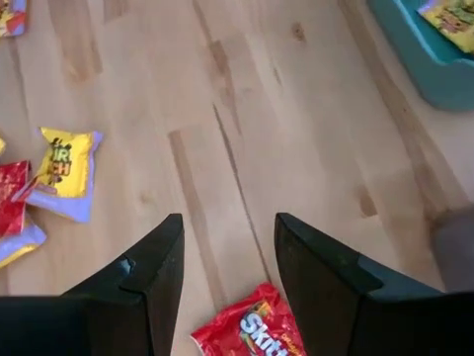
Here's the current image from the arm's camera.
Q1. Where would you grab the teal bin at pixel (461, 84), its left or right side, to pull it in toward the middle of the image?
[1] right
[2] left
A1. 2

Q2. Should the camera swing right or left to bring the teal bin at pixel (461, 84) toward the centre of the view?
[1] left
[2] right
A2. 2

